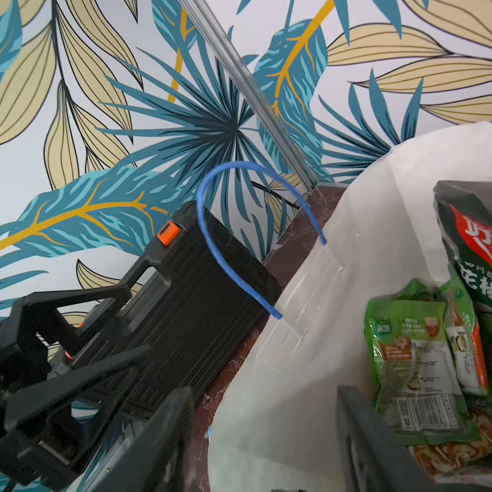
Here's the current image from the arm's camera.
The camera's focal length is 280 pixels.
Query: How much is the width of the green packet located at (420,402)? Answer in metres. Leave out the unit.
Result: 0.090
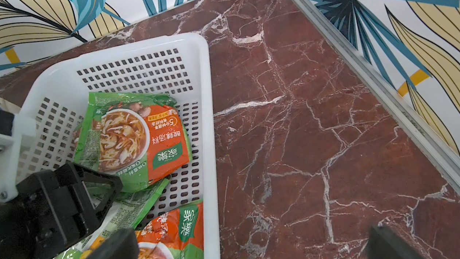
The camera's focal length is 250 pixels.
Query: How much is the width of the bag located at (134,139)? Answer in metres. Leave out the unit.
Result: 0.162
